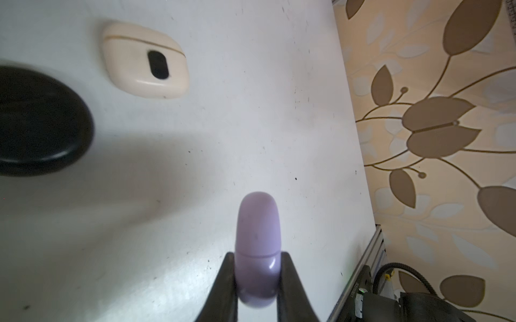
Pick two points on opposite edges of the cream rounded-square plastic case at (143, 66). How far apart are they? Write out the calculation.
Real size ≈ 4.7 cm
Opposite edges: (136, 95), (152, 29)
Apparent size = √((152 − 136)² + (95 − 29)²) = 68 px
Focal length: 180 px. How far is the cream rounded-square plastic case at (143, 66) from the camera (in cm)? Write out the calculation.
Depth = focal length × real size ÷ apparent size = 180 × 4.7 ÷ 68 = 12.4 cm
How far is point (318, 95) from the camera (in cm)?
37.7
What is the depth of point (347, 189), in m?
0.412
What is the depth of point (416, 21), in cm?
48.8
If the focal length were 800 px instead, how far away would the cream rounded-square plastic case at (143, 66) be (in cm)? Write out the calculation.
Depth = focal length × real size ÷ apparent size = 800 × 4.7 ÷ 68 = 55.3 cm
